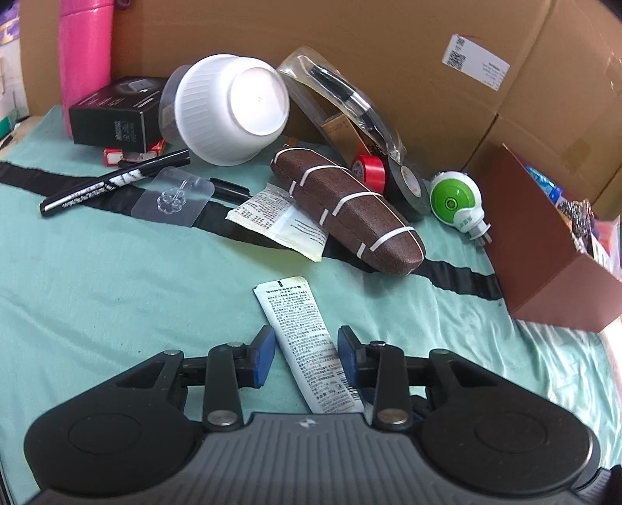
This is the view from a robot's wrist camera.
camera to the spot at [176, 320] distance pls
Answer:
15.6 cm
Which object lies further away from the lens, the spot at [442, 411] or the spot at [511, 361]?
Answer:
The spot at [511, 361]
Work out how far the spot at [175, 303] is from the camera's viewpoint.
Answer:
16.2 cm
Give me the depth of the spot at [426, 343].
Answer:
18.6 cm
Say how far the spot at [260, 366] is from the spot at [511, 361].
Answer:
22.9 cm
So how far away from us is the spot at [260, 366] in this picture?
Answer:
10.4 cm
I need to know if the spot at [434, 135] is closer than 13 cm to the camera. Return a boolean.
Answer:
False
Tell me the distance between the spot at [426, 343] and the spot at [175, 303].
Answer:
16.8 cm
